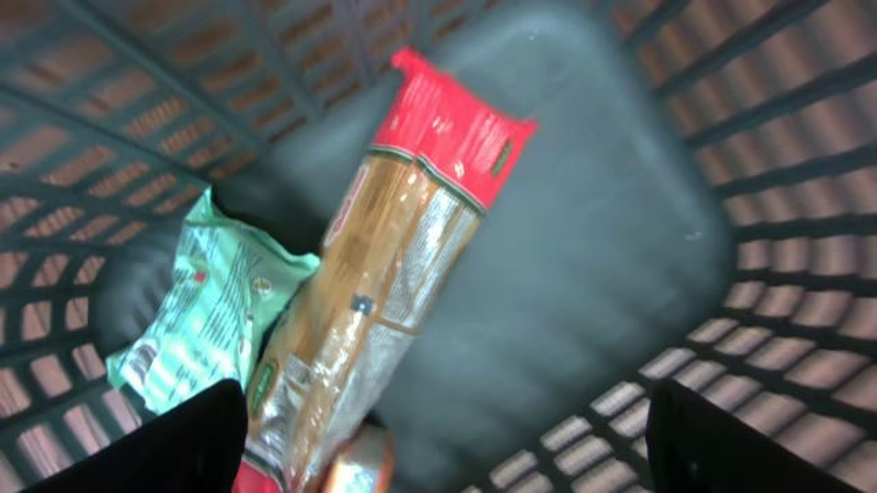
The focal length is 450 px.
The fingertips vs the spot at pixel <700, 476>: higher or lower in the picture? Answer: Higher.
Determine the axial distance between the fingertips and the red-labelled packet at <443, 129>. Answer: About 16.8 cm.
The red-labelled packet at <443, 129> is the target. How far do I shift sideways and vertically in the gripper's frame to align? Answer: 0.2 cm right and 2.5 cm up.
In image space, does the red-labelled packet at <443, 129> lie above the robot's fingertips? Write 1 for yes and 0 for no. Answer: 1.
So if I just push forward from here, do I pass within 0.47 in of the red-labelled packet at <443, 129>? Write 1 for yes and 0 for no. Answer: 0
